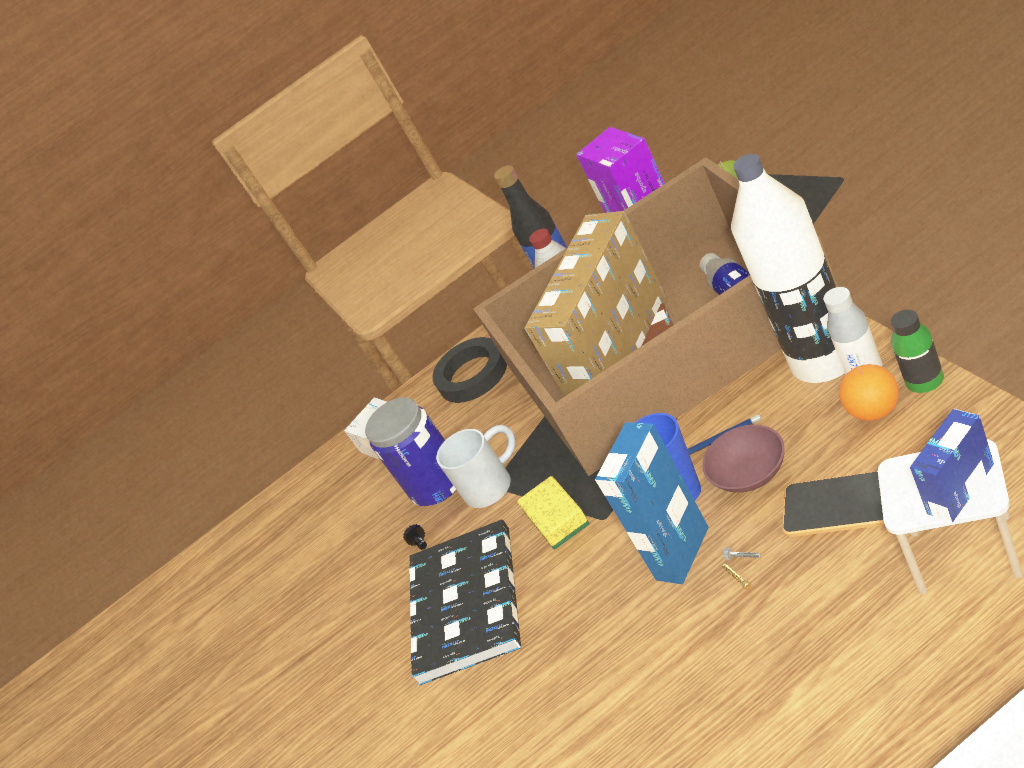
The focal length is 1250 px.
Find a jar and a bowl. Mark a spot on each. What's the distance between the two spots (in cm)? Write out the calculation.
Jar: at (410, 450), depth: about 163.0 cm
Bowl: at (744, 458), depth: about 150.2 cm
Gap in the image plane: about 41.3 cm
Depth gap = 163.0 - 150.2 = 12.8 cm
Distance = sqrt(gap in the image plane^2 + depth gap^2) = sqrt(41.3^2 + 12.8^2) = 43.2 cm
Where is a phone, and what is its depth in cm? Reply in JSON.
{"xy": [832, 505], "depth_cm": 138.7}
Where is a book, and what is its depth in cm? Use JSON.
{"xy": [462, 603], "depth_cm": 151.7}
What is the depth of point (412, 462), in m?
1.642
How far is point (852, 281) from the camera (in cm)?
281.4
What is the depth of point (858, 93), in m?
3.335
